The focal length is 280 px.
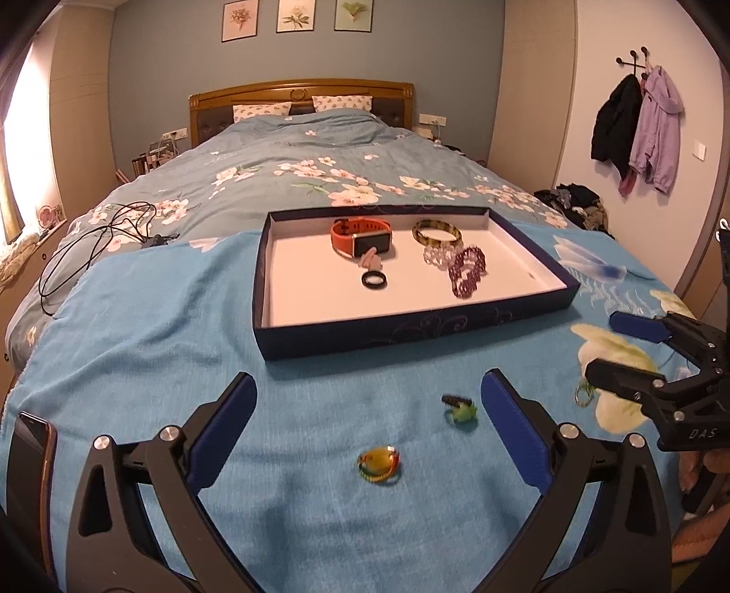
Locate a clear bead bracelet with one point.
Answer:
(435, 255)

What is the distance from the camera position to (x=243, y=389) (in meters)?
0.097

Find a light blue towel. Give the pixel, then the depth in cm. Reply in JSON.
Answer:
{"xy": [150, 346], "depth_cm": 16.6}

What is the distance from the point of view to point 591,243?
392 millimetres

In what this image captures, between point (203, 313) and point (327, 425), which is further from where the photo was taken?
point (203, 313)

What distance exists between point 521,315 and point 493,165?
8.646ft

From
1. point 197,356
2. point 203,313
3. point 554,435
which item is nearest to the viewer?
point 554,435

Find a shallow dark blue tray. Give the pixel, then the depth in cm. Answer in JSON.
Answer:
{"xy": [410, 335], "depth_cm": 19.6}

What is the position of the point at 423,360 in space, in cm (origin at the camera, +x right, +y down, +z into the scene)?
(3.8, 4.6, 19.0)

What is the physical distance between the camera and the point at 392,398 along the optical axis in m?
0.165

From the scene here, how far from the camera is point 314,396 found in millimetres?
162

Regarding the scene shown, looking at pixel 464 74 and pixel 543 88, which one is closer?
pixel 543 88

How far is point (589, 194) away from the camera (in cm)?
124.4

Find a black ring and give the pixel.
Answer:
(373, 280)

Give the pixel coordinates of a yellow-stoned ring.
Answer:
(378,460)

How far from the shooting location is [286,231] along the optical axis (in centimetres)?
30.9

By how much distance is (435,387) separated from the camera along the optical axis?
0.567ft

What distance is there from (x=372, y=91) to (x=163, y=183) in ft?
5.537

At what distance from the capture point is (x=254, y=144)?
1.094m

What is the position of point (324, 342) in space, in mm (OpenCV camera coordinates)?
(-28, 32, 180)

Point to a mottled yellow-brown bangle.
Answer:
[437, 232]

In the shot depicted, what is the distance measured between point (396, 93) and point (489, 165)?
114.7 cm

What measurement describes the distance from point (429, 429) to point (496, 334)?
0.105 meters
